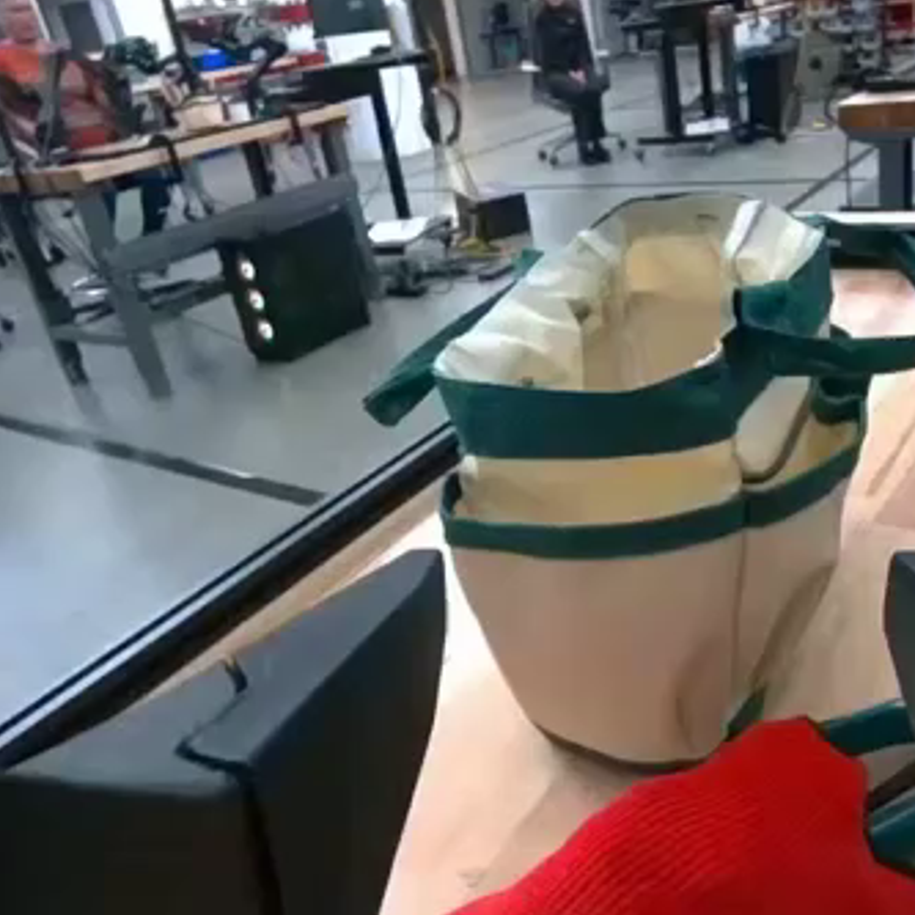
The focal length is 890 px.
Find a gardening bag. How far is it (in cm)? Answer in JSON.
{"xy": [630, 539], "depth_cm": 24.2}
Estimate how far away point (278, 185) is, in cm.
390.4
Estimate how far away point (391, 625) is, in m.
0.09
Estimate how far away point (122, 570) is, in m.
2.21
